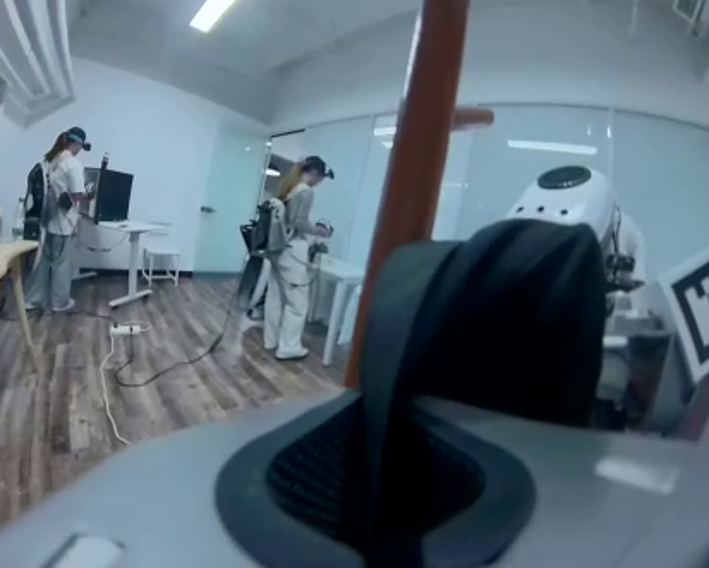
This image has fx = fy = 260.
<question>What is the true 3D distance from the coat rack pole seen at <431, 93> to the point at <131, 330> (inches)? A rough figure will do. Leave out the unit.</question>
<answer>100</answer>
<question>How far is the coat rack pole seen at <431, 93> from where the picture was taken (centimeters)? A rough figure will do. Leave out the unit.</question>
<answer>12</answer>
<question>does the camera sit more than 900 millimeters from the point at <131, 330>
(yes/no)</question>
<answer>Yes</answer>
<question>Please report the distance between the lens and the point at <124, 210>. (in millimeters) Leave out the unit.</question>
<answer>2075</answer>
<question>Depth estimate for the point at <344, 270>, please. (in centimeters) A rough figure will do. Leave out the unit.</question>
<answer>222</answer>
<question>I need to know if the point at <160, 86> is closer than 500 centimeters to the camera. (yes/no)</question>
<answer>Yes</answer>
